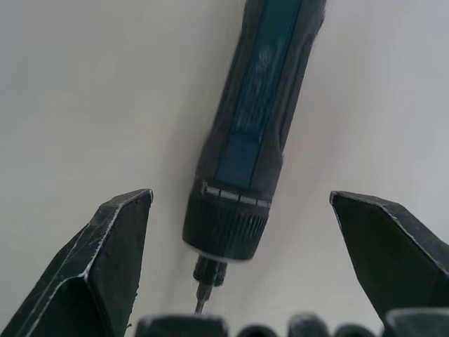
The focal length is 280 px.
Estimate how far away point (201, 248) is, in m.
0.12
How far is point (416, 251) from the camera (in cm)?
6.2
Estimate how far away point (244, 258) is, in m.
0.12
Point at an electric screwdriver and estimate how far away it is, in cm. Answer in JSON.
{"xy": [239, 166], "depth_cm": 12.1}
